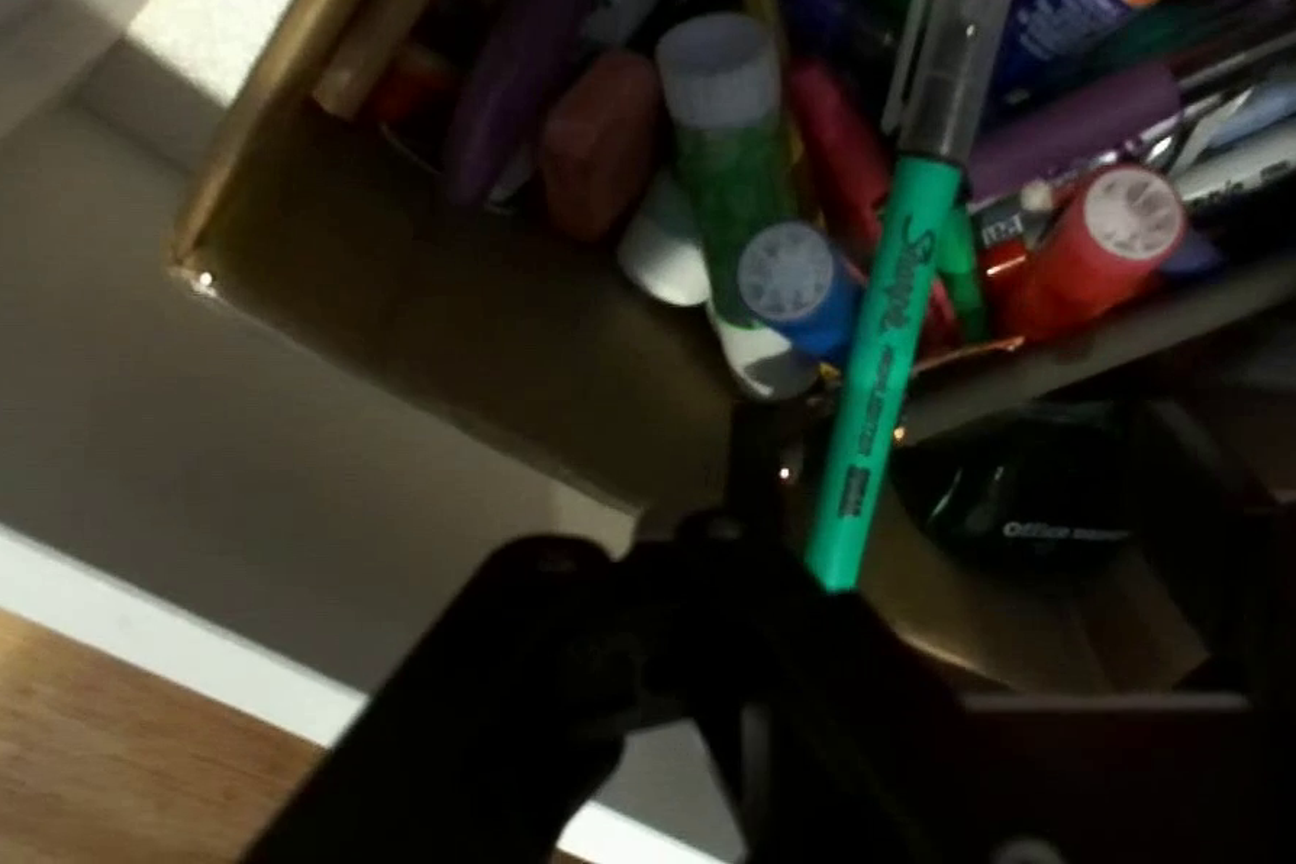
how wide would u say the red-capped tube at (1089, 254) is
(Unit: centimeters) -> About 2.0 centimeters across.
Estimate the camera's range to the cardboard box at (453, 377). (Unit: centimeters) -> Close to 15.6 centimeters.
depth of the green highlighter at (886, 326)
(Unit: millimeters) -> It's 173 millimeters away.
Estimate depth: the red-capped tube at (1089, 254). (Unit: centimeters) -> 18.5 centimeters from the camera.
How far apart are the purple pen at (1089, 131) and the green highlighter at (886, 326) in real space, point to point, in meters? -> About 0.049 meters apart.
